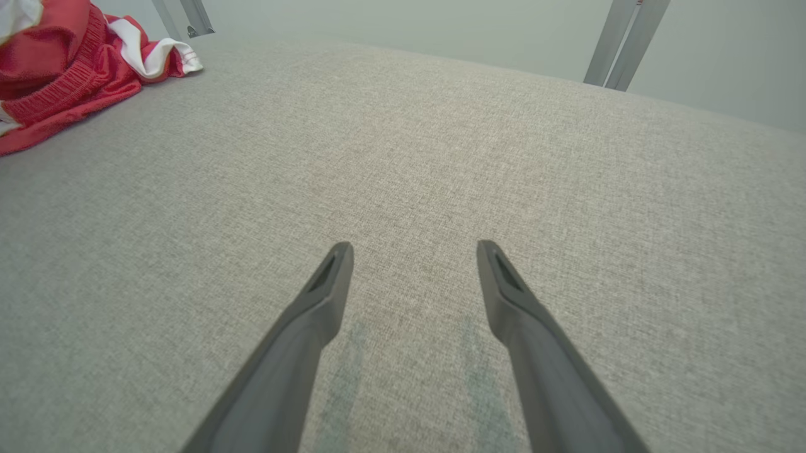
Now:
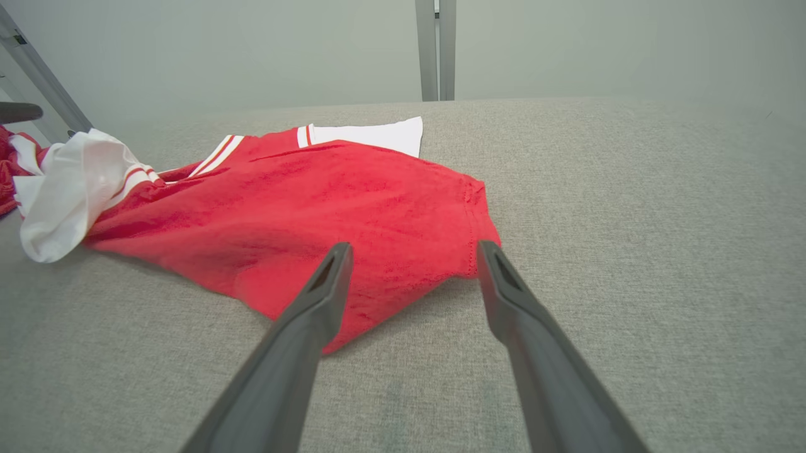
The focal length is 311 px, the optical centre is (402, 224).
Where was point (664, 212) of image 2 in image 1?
out of view
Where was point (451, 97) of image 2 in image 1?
[625, 86]
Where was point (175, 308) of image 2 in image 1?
hidden
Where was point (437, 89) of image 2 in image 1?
[611, 72]
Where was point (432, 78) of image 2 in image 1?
[611, 57]
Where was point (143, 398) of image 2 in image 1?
out of view
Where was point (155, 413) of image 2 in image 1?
out of view
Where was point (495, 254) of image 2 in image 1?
on the gripper
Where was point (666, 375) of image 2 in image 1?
out of view
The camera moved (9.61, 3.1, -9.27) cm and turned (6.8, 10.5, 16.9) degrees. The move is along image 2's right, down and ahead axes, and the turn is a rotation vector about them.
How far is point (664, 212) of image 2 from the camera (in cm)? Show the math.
Same point in image 1: out of view, so can't triangulate
Depth ≈ 22.5 cm
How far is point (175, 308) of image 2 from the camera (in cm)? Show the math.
Same point in image 1: hidden, so can't triangulate
Depth ≈ 20.7 cm
